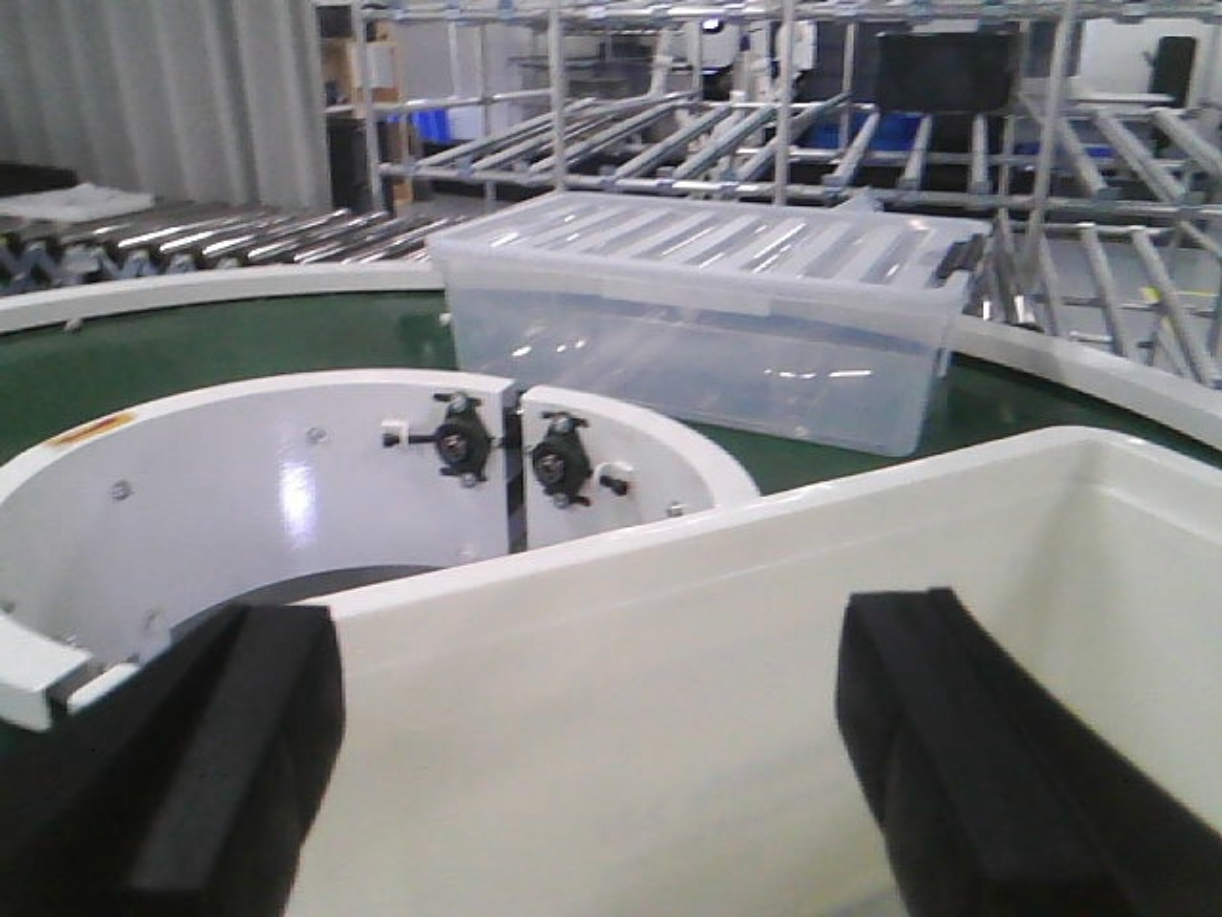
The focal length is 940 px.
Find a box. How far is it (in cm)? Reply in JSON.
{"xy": [795, 323], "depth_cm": 90.7}
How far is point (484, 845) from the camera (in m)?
0.332
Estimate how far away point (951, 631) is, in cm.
11.4
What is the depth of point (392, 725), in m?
0.302
